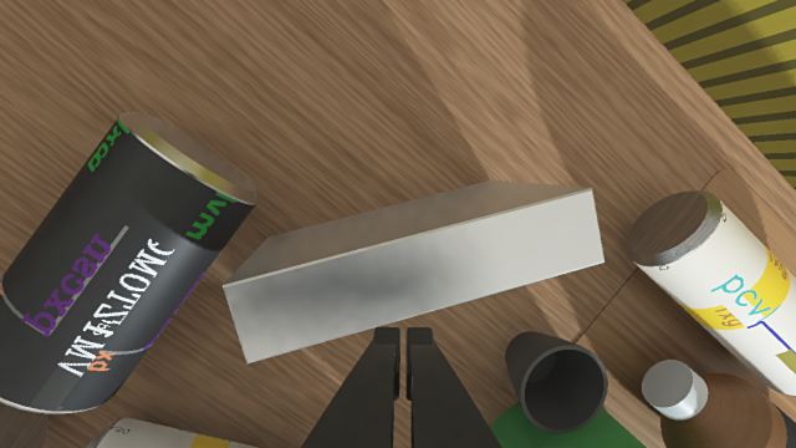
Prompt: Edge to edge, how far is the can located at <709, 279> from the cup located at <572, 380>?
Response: Approximately 5.6cm.

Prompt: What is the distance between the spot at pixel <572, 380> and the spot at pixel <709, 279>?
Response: Approximately 8.9cm.

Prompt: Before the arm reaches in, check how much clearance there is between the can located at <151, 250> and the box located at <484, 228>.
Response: Approximately 1.3cm.

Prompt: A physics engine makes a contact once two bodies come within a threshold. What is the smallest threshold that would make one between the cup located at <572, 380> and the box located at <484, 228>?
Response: Approximately 5.9cm.

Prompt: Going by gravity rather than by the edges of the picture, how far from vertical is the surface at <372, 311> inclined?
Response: Approximately 90°.

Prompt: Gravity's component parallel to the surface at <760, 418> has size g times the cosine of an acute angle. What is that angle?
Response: Approximately 44°.

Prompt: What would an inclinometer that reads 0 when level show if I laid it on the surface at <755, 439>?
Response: Approximately 35°.

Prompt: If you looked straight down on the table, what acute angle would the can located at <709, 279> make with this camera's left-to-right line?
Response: Approximately 40°.

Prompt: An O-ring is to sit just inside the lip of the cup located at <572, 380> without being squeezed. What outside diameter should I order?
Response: Approximately 4.4cm.

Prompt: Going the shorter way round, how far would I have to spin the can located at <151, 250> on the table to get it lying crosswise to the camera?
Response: Approximately 53°.

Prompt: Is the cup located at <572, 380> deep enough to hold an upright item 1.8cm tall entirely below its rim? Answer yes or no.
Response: Yes.

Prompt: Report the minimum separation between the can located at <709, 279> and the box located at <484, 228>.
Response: Approximately 7.1cm.

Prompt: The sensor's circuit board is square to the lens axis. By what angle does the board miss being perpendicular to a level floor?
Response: Approximately 79°.

